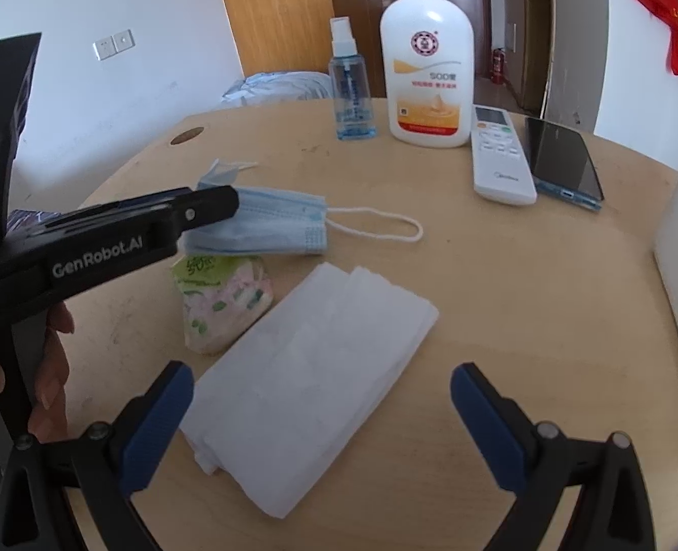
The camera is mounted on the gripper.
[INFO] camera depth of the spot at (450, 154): 25.8 centimeters.
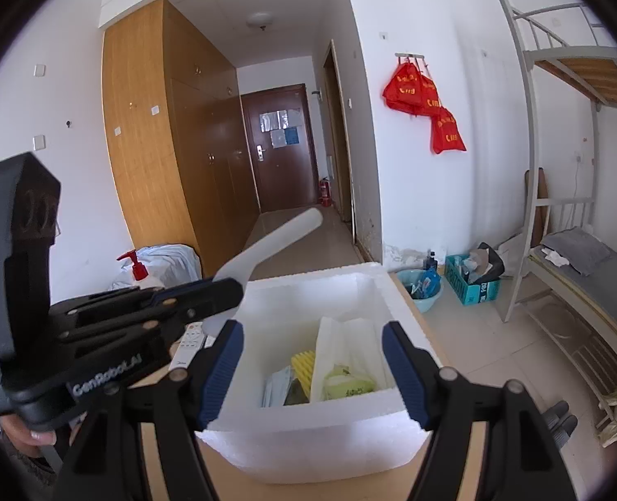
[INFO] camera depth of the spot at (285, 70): 324.2 centimeters.
